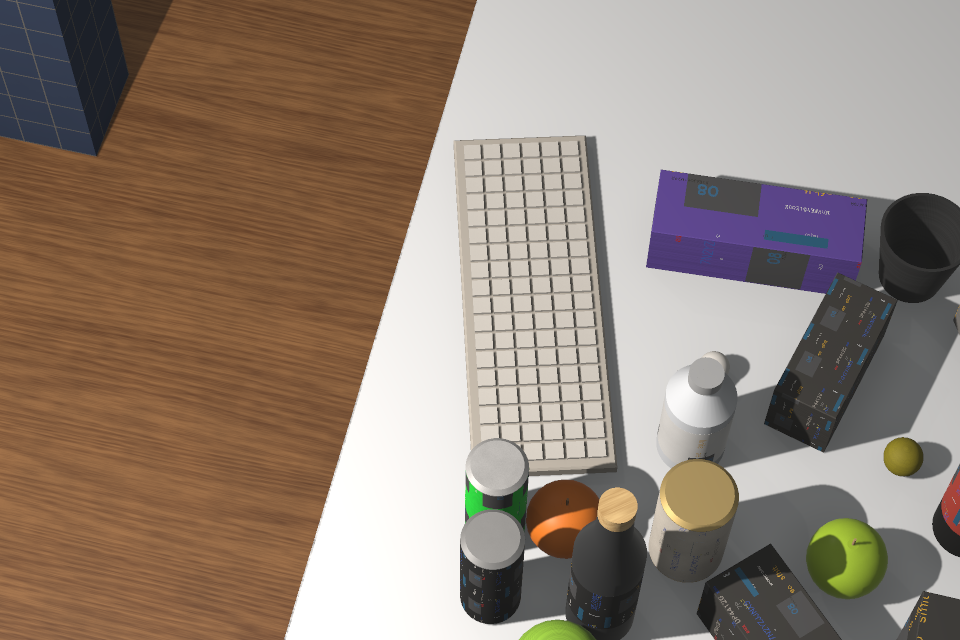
> What's the depth to the point at 432,116? In metres, please.
The range from the camera to the point at 432,116 is 2.82 m.
> What's the depth to the bottle @ 607,568? In metres, please.
The bottle @ 607,568 is at a depth of 1.62 m.
> From the camera, how far is the box @ 830,362? In metres, please.
The distance from the camera to the box @ 830,362 comes out to 1.81 m.
> Need depth of the can @ 693,520 from the camera. In metres, please.
Relative to the camera, the can @ 693,520 sits at a depth of 1.68 m.
> Of the two, the point at 874,537 and the point at 319,26, which one is farther back?
Comparing the point at 319,26 and the point at 874,537, the more distant object is the point at 319,26.
